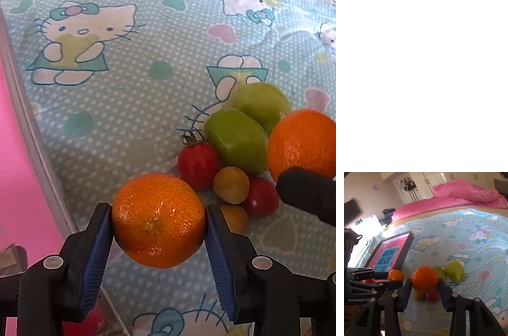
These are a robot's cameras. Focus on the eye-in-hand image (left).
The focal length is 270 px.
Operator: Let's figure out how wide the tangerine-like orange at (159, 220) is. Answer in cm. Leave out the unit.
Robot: 3.8
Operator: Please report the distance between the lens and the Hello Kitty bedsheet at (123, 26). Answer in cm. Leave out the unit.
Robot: 23.7
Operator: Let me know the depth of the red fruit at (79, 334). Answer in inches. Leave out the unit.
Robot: 4.0
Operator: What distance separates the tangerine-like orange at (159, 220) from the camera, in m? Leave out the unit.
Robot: 0.100
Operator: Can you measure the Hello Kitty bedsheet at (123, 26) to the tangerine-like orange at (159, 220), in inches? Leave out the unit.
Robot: 7.8
